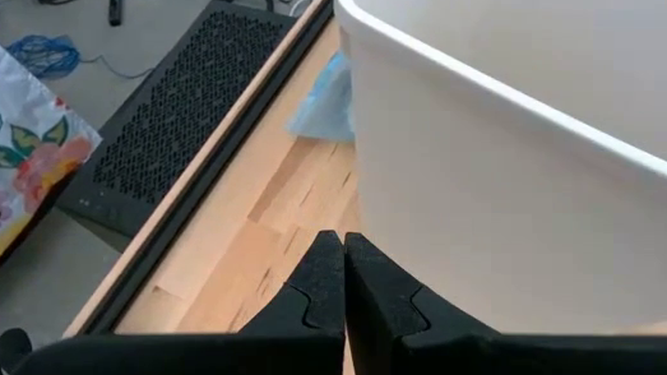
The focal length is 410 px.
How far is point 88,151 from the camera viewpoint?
1218 mm

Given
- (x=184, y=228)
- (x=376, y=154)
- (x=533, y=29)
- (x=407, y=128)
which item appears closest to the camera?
(x=407, y=128)

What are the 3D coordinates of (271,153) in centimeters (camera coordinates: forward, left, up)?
(47.4, 7.3, 3.9)

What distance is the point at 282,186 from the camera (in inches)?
17.86

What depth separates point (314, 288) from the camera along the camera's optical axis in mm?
72

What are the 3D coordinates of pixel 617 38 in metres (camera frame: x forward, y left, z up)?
(0.266, -0.178, 0.093)

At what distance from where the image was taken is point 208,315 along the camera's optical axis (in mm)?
389

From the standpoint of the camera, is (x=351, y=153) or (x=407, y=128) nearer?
(x=407, y=128)

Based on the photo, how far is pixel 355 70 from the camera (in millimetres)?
192

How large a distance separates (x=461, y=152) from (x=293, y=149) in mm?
313

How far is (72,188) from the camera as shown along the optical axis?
746mm

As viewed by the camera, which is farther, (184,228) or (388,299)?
(184,228)

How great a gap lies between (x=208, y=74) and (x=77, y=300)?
822 mm

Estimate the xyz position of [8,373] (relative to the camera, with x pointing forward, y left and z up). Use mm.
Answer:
(318, 263, -150)

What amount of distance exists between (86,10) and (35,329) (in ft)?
4.849

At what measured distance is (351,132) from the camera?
47.2cm

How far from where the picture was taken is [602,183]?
14.1 cm

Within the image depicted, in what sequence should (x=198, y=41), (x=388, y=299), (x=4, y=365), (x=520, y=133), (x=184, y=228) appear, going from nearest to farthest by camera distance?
(x=388, y=299) < (x=520, y=133) < (x=4, y=365) < (x=184, y=228) < (x=198, y=41)

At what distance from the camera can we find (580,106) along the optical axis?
302 millimetres

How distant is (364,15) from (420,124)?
5.3 cm

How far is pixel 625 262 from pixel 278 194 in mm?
334

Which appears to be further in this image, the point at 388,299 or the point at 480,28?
the point at 480,28

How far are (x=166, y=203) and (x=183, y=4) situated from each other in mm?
1750
